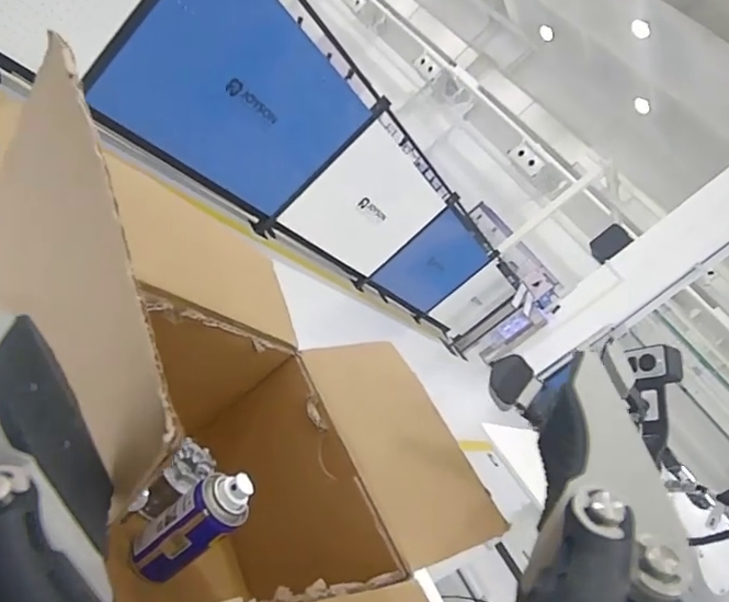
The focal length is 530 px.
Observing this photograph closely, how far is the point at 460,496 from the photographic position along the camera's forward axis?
50.4cm

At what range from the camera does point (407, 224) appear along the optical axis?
4428 millimetres

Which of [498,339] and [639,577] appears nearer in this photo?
[639,577]

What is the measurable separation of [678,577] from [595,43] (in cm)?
832.4

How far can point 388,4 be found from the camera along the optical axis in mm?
7335

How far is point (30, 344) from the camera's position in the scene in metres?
0.095

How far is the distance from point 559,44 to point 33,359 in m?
8.496

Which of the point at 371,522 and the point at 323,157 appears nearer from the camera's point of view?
the point at 371,522

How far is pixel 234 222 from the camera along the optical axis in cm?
323.3

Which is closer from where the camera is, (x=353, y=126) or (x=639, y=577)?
(x=639, y=577)

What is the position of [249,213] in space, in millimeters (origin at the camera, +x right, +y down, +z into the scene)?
(-742, -570, 3380)

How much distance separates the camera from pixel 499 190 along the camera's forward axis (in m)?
7.225

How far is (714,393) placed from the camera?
23.433 feet

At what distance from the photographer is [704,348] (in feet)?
23.693

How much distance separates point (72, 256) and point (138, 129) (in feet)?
8.738

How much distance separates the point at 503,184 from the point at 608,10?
2296mm

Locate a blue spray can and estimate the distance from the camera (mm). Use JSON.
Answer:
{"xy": [186, 525], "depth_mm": 359}

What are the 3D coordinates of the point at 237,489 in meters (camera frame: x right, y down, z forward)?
(-0.091, 0.137, 0.365)
